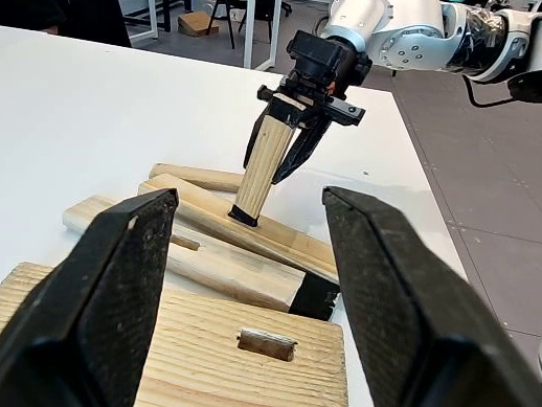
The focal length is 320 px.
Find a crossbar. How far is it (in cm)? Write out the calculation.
Location: (263, 167)
Edges: (247, 216), (279, 121)
Size in pixels = √((279 − 247)² + (216 − 121)²) = 100 px
Physical size ≈ 8.7 cm
Depth = focal length × physical size ÷ size in pixels = 320 × 8.7 ÷ 100 = 27.8 cm
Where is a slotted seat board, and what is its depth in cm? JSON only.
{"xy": [211, 369], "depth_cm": 19.2}
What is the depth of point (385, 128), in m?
0.528
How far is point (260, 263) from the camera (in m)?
0.263
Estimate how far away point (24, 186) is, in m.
0.330
